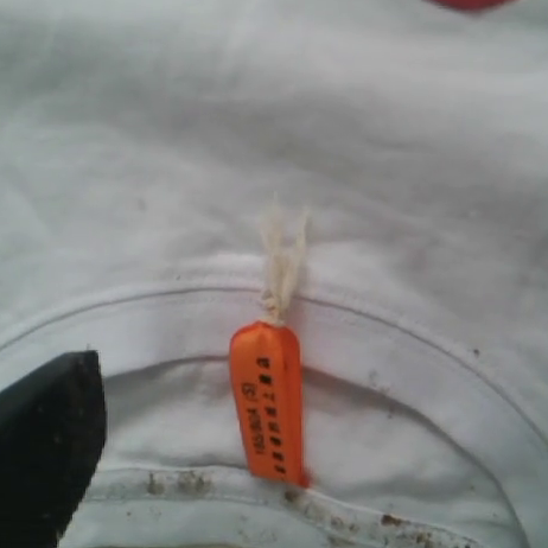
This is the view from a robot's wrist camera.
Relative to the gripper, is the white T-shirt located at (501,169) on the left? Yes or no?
No
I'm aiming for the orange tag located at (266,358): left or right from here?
Left, that's it.
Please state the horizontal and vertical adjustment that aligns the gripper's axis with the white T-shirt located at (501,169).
It's 1.5 inches to the right and 1.5 inches up in the gripper's frame.
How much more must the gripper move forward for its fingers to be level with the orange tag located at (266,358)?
It's 0.5 inches.
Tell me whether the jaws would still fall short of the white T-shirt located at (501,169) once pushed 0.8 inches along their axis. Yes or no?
Yes
